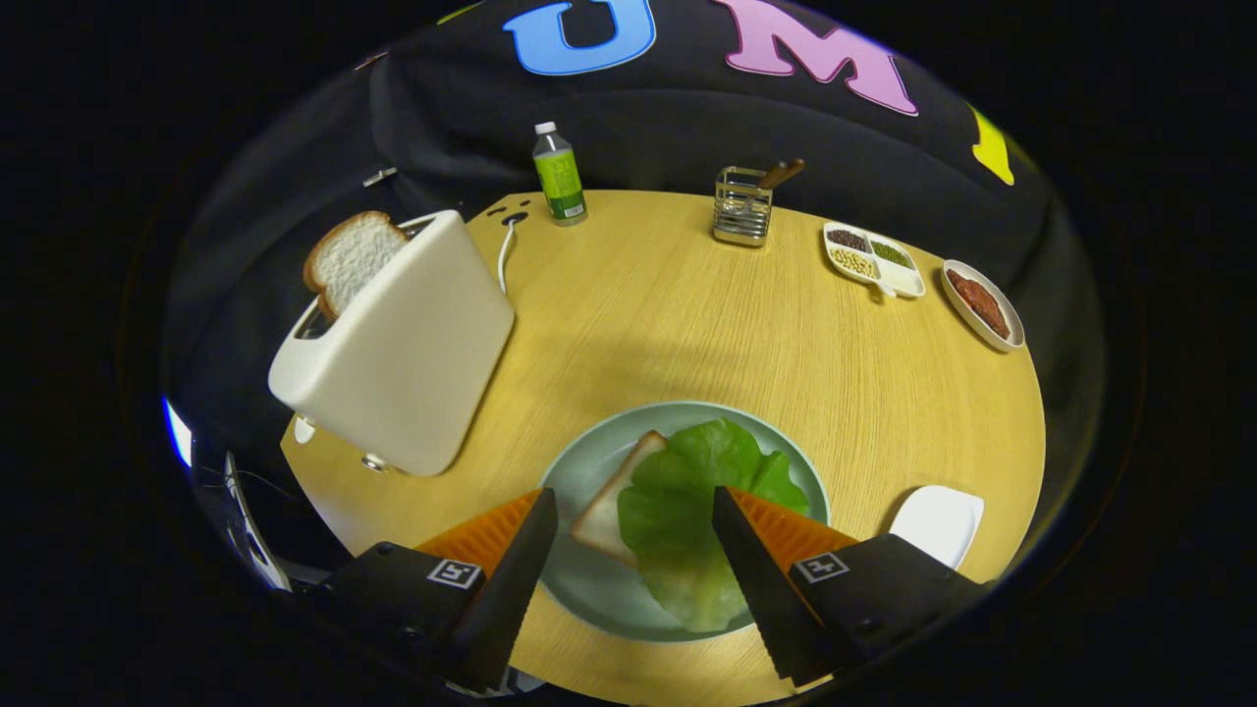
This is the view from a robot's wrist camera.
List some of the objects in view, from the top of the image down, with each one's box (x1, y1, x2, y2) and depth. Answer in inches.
- green labeled bottle: [533, 122, 587, 226]; 14.5 in
- metal wire basket: [713, 166, 772, 247]; 14.6 in
- white toaster: [268, 210, 515, 476]; 7.3 in
- white divided tray: [821, 222, 926, 299]; 12.5 in
- green plate: [541, 402, 829, 642]; 6.5 in
- white bread slice: [571, 430, 667, 569]; 7.0 in

